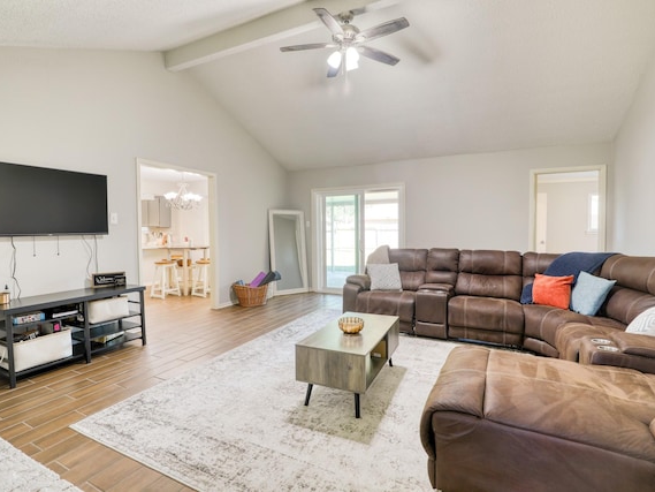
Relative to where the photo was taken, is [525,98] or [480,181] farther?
[480,181]

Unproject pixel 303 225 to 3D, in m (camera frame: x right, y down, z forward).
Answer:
(-0.50, -0.42, 6.73)

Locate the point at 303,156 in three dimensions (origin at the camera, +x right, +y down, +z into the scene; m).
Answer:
(-0.46, -1.69, 6.23)

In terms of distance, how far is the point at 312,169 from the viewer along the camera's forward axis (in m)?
6.66

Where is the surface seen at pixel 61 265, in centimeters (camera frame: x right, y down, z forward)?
(-263, 19, 326)

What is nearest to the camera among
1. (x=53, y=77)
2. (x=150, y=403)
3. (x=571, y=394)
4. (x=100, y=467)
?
(x=571, y=394)

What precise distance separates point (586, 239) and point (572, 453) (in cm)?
789

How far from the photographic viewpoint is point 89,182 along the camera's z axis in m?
3.39

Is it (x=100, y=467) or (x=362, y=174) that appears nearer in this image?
(x=100, y=467)

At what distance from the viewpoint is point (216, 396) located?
2400mm

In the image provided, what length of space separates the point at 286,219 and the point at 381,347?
14.1 feet

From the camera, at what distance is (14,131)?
287 centimetres

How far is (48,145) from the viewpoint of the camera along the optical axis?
3105 millimetres

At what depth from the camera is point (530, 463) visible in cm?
126

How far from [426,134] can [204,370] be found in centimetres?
444

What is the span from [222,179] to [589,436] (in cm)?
511

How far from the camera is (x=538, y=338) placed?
312 cm

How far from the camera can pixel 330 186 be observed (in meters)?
6.48

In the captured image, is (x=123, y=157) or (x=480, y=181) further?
(x=480, y=181)

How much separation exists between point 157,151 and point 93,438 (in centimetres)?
332

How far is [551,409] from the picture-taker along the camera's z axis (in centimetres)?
132

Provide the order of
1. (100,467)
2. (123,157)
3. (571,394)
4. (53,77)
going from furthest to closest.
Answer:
(123,157), (53,77), (100,467), (571,394)

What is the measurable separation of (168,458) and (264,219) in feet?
15.5
